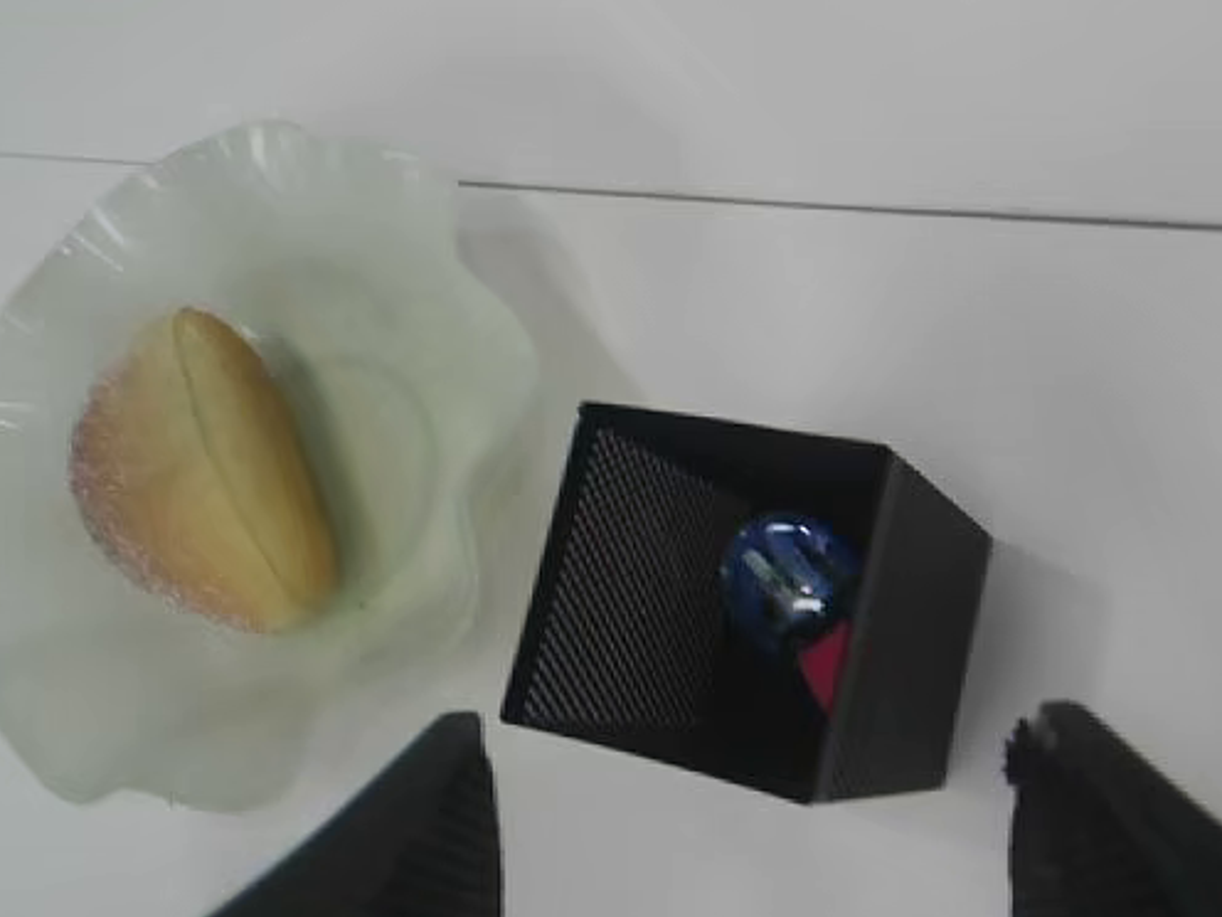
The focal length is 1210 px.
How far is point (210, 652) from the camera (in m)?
0.416
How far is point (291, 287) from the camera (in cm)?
43.6
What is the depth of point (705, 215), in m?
0.391
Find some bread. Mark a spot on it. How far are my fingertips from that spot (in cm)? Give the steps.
Where the fingertips would meet: at (746, 741), depth ≈ 12.1 cm
Bread: at (193, 486), depth ≈ 37.2 cm
Ahead = object depth - fingertip depth = 37.2 - 12.1 = 25.1 cm
Right of the fingertips ≈ -17.1 cm
Down from the fingertips ≈ -2.6 cm
Straight-line distance = sqrt(ahead^2 + right^2 + down^2) = sqrt(25.1^2 + (-17.1)^2 + (-2.6)^2) = 30.5 cm
